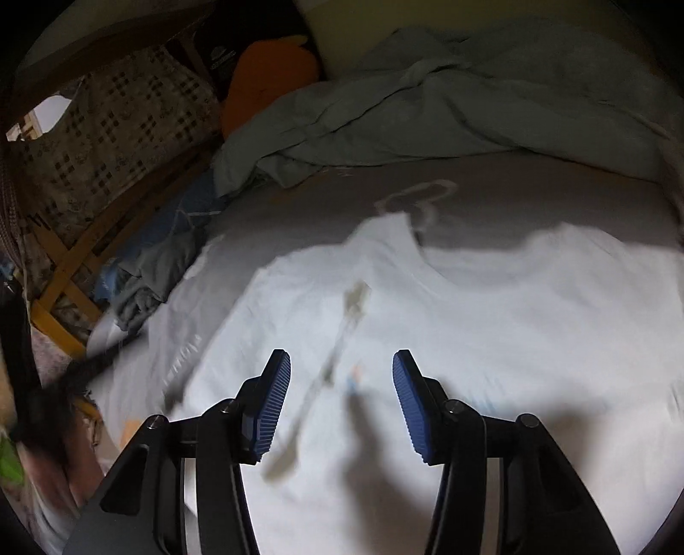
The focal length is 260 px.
Question: how about the spot at pixel (404, 387), is it farther than 7 centimeters from the camera
Write 1 for yes and 0 for no.
Answer: 1

Question: I want to know how far the orange cushion at (265, 73) is from the camera. (in centimetres) Digits only.
Answer: 65.9

Question: Tell me the distance from the viewpoint to the crumpled grey-green duvet at (428, 107). (in centimetres) Digits only.
Answer: 36.0

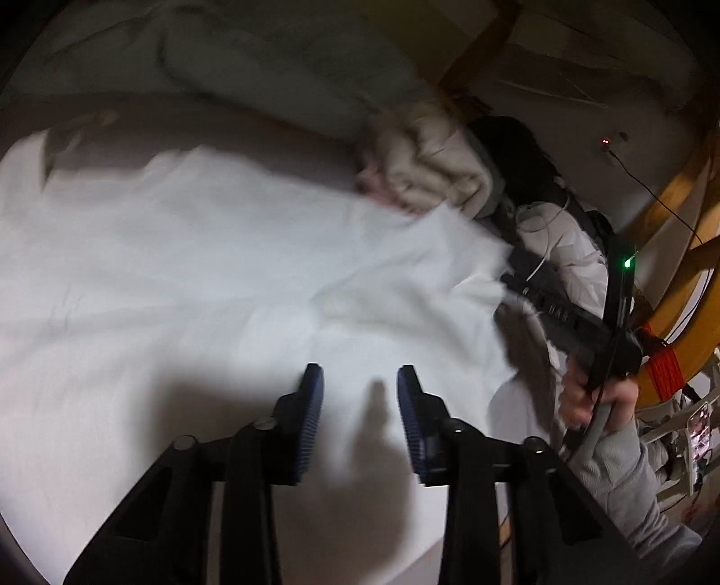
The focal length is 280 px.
Question: how about the white garment at (216, 270), is it farther than 8 centimeters from the camera
Write 1 for yes and 0 for no.
Answer: 1

Question: I want to know how far the spot at pixel (549, 317) is from the camera. (in centimetres) Digits only.
Answer: 19.4

Question: Tell me the distance from the viewpoint to the spot at pixel (577, 382). (in centimetres) Digits only.
Answer: 19.8

